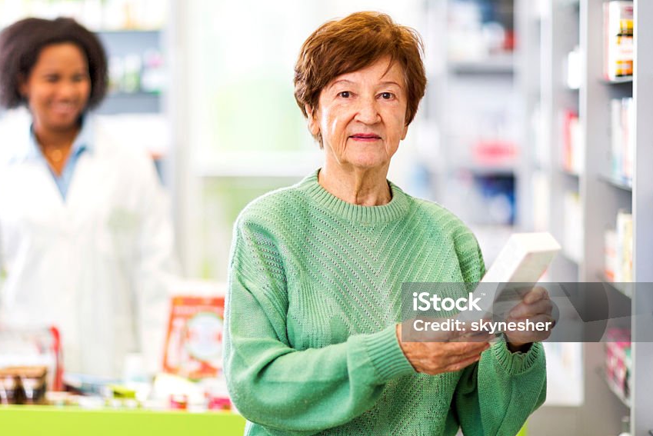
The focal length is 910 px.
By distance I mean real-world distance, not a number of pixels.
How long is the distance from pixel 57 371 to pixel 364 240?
148 centimetres

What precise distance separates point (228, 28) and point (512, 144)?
7.95 feet

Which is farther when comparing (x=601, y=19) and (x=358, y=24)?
(x=601, y=19)

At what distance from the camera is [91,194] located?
11.1ft

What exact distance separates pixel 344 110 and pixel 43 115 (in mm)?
1963

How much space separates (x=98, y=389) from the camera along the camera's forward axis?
9.12ft

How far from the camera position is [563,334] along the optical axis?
181 cm

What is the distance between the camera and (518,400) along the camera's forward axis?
1823 mm

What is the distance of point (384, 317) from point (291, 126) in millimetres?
5634

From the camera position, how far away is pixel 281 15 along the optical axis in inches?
283

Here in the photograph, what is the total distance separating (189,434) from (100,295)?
1155 millimetres

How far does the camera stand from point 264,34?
717 centimetres

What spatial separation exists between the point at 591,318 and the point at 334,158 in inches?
24.9

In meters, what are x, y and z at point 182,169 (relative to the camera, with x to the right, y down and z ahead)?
(-0.87, -0.29, 5.50)

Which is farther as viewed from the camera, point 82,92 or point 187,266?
point 187,266

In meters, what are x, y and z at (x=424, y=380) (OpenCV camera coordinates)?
(0.19, 0.32, 1.81)

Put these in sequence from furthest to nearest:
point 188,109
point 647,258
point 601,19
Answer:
point 188,109 → point 601,19 → point 647,258

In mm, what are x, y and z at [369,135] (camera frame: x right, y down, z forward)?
(84, -161, 1783)

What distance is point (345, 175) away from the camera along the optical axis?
1856 mm

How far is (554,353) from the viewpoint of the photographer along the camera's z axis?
4.42 m

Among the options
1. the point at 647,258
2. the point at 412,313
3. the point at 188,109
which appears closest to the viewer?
the point at 412,313

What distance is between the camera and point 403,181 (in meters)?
6.35
